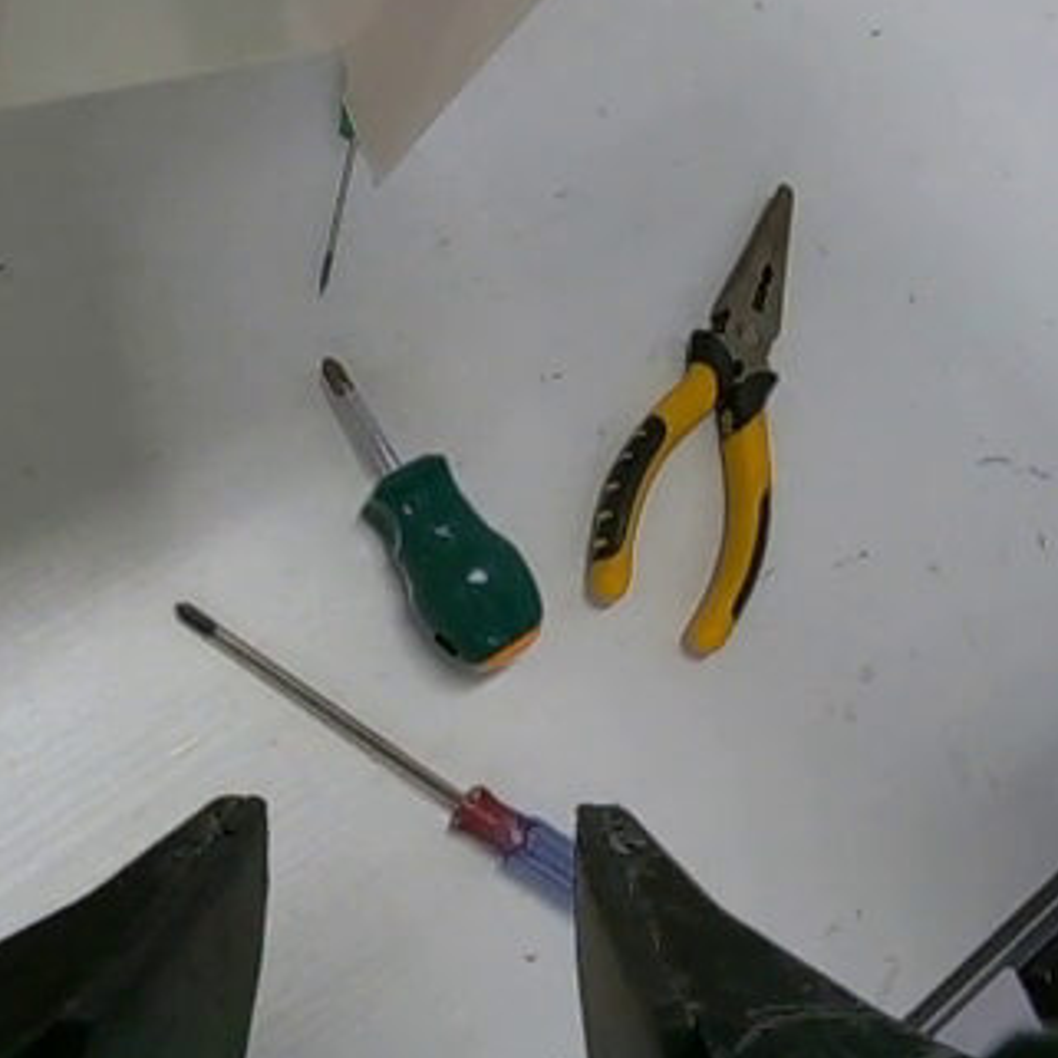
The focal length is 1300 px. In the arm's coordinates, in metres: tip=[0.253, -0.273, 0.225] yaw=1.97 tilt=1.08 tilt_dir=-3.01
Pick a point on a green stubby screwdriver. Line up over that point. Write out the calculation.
Green stubby screwdriver: pixel (469, 581)
Going straight down, the gripper lands at: (94, 841)
Offset right in the picture ≈ 0.092 m
Offset up in the picture ≈ 0.072 m
Picture right, in the arm's axes = (cos(yaw), sin(yaw)) = (cos(1.97), sin(1.97)) = (-0.389, 0.921)
Picture up, in the arm's axes = (-sin(yaw), cos(yaw)) = (-0.921, -0.389)
Move = offset right × picture right + offset up × picture up = 0.092 × (-0.389, 0.921) + 0.072 × (-0.921, -0.389) = (-0.102, 0.057) m
Target = tip + move = (0.253, -0.273) + (-0.102, 0.057) = (0.151, -0.216) m
Distance to move = √((-0.102)² + 0.057²) = 0.117 m
Lined up already (within 0.02 m)? 0.117 ≥ 0.02, so no
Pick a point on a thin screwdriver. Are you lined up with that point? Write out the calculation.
Thin screwdriver: pixel (522, 838)
Going straight down, the gripper lands at: (94, 841)
Offset right in the picture ≈ 0.119 m
Offset up in the picture ≈ 0.002 m
Picture right, in the arm's axes = (cos(yaw), sin(yaw)) = (cos(1.97), sin(1.97)) = (-0.389, 0.921)
Picture up, in the arm's axes = (-sin(yaw), cos(yaw)) = (-0.921, -0.389)
Move = offset right × picture right + offset up × picture up = 0.119 × (-0.389, 0.921) + 0.002 × (-0.921, -0.389) = (-0.048, 0.109) m
Target = tip + move = (0.253, -0.273) + (-0.048, 0.109) = (0.205, -0.164) m
Distance to move = √((-0.048)² + 0.109²) = 0.119 m
Lined up (within 0.02 m)? 0.119 ≥ 0.02, so no
